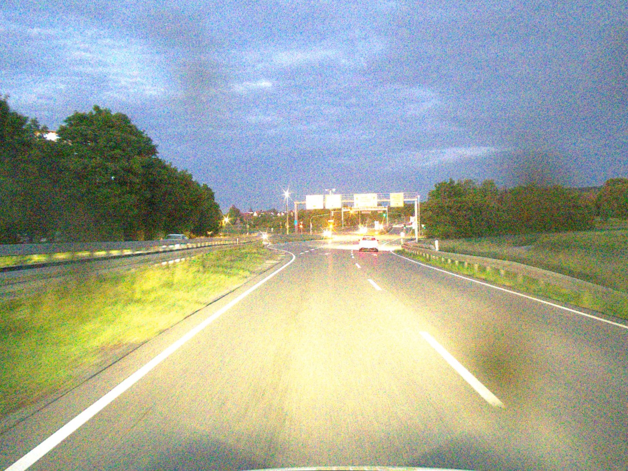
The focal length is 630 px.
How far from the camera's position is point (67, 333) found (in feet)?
29.2

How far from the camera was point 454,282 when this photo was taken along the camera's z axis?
1947 centimetres

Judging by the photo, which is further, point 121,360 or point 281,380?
point 121,360

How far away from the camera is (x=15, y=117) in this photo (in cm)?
5162

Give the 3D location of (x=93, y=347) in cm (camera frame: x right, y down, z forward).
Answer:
(-282, 137, 823)

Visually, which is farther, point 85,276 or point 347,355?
point 85,276

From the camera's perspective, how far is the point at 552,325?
10.3m

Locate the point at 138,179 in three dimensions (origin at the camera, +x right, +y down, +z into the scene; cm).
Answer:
(-1610, -491, 5878)

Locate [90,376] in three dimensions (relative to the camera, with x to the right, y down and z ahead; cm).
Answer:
(-246, 147, 704)

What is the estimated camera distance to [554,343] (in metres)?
8.70

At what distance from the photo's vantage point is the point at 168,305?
12.8 m

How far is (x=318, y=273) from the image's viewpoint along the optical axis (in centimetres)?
2437

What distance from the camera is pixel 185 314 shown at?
12.0 m

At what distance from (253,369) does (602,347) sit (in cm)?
470

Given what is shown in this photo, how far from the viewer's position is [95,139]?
56778mm

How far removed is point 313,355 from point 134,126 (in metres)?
55.5

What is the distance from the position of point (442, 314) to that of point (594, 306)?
377 cm

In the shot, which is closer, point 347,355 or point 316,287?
point 347,355

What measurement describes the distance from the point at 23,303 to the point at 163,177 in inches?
2201

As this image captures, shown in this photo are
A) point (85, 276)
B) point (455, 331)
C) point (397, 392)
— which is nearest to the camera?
point (397, 392)

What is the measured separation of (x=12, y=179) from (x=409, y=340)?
155ft

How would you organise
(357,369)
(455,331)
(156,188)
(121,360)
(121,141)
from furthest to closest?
(156,188) → (121,141) → (455,331) → (121,360) → (357,369)

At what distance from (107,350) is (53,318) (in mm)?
1970
